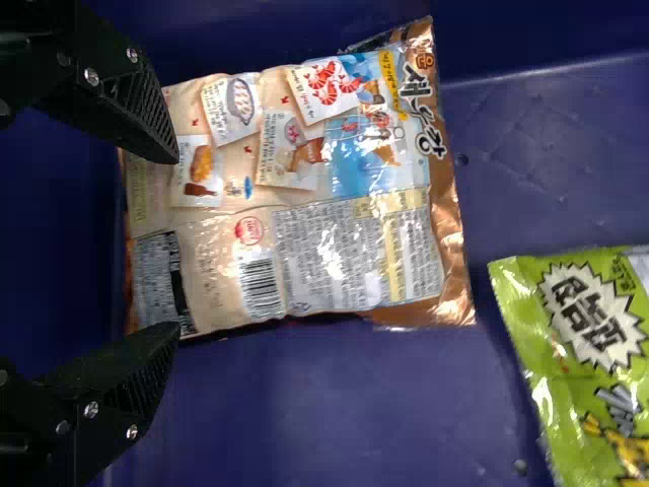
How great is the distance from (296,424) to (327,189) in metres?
0.142

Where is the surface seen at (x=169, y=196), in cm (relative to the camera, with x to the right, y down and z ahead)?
(-8.8, -2.5, 22.1)

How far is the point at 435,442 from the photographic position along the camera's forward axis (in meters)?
0.227

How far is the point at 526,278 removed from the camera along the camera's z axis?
220mm

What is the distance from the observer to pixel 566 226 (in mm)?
242

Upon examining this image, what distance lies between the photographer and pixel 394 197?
212 millimetres

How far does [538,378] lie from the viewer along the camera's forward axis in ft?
0.702

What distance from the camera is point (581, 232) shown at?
24.0cm

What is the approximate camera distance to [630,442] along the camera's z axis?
0.608 feet

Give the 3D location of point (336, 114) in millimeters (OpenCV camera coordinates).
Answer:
(4, -67, 212)

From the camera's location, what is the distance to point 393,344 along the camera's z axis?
0.792 ft

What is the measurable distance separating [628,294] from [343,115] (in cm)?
16.9

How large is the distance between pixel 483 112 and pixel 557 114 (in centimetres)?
4.6

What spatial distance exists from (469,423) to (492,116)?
0.629 ft

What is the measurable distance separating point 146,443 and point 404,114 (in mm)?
257

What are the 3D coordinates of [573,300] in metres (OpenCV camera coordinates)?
(0.127, 0.031, 0.205)

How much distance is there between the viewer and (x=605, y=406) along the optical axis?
19.1cm

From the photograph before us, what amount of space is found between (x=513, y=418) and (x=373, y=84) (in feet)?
0.663
